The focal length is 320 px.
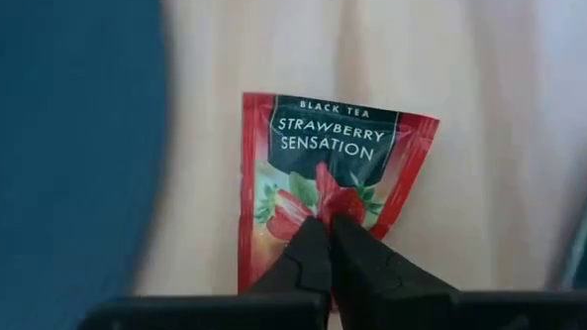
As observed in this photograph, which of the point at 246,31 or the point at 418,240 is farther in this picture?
the point at 246,31

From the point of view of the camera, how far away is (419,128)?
0.099 meters

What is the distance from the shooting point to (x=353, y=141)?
0.100 m

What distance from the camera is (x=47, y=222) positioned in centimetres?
12.6

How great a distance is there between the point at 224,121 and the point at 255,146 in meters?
0.023

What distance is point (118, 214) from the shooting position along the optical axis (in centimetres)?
12.2

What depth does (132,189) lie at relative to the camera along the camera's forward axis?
12.3 cm

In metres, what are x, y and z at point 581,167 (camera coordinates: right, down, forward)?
(0.091, 0.001, 0.100)

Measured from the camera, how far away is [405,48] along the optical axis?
0.116 m

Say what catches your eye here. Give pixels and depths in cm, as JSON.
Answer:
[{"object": "red strawberry sachet", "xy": [320, 173], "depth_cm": 10.1}]

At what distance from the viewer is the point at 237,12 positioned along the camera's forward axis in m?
0.129

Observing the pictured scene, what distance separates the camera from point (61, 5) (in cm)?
14.3

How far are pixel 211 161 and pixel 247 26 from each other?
55 mm

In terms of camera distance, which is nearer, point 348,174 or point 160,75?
point 348,174

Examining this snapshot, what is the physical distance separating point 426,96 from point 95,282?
13.9cm

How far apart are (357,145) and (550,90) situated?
0.068 meters

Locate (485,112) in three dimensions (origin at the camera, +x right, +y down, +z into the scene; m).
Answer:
(0.065, -0.018, 0.108)
